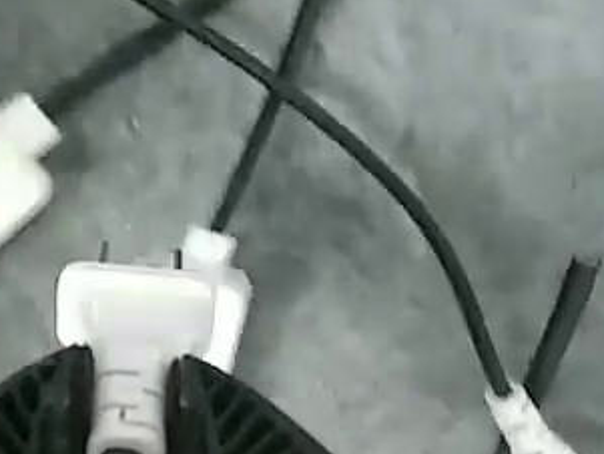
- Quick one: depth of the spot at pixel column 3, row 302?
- 19.2 centimetres
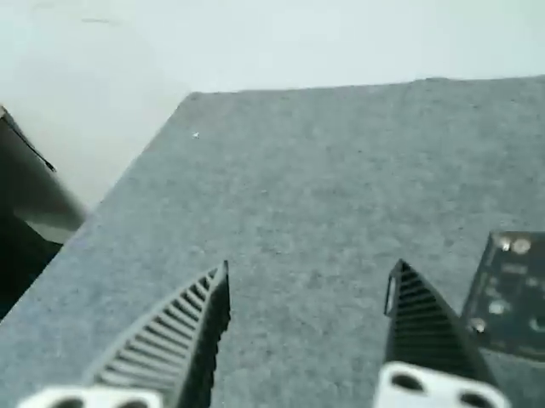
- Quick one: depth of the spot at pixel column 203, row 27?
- 52.4 centimetres
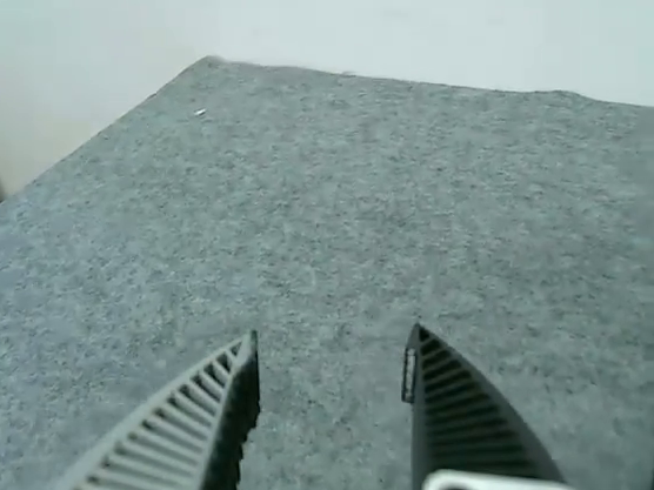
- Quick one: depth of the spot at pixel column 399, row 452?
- 22.8 centimetres
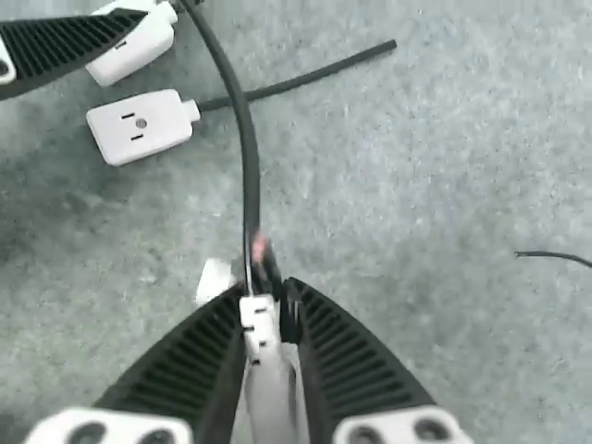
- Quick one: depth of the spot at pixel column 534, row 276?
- 29.8 centimetres
